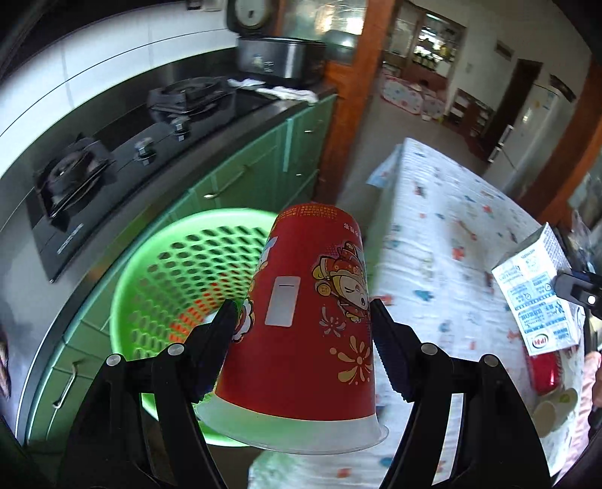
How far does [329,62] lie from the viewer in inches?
30.60

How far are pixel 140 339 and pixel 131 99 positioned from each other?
77.9 centimetres

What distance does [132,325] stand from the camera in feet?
0.654

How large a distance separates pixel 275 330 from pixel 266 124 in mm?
560

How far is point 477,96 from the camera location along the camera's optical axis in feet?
8.276

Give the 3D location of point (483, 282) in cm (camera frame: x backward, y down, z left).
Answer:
(-28.9, 6.4, -29.2)

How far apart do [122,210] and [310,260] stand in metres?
0.369

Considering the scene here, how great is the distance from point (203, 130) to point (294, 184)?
52.6 cm

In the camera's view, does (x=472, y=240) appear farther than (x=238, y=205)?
No

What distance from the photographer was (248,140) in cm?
49.4

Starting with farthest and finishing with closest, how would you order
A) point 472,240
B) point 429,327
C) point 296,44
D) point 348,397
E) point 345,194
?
point 345,194
point 296,44
point 472,240
point 429,327
point 348,397

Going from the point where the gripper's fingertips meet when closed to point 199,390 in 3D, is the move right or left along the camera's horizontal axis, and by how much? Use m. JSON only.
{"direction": "left", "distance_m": 0.035}

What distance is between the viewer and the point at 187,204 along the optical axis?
0.412 meters

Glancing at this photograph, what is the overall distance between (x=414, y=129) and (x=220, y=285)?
10.502 feet

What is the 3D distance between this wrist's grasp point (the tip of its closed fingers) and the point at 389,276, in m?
0.182

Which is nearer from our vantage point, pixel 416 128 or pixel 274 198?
pixel 274 198

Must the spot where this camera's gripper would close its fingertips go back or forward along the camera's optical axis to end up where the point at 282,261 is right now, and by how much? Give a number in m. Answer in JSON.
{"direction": "back", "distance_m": 0.026}

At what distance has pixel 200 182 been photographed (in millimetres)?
420

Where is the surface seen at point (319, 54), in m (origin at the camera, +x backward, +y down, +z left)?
(-0.628, -0.673, -0.057)

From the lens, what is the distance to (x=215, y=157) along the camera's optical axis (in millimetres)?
419

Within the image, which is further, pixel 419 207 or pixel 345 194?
pixel 345 194

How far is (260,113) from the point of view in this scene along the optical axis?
0.539 metres

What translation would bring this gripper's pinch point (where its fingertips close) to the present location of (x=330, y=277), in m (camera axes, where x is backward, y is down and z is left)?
(0.033, -0.020, -0.012)

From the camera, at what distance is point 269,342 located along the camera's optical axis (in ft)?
0.257

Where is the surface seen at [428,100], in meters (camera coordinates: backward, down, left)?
(-2.849, -2.309, -2.040)

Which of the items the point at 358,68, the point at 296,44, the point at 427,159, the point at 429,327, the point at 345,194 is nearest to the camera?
the point at 429,327

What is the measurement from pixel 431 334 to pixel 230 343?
0.246 m
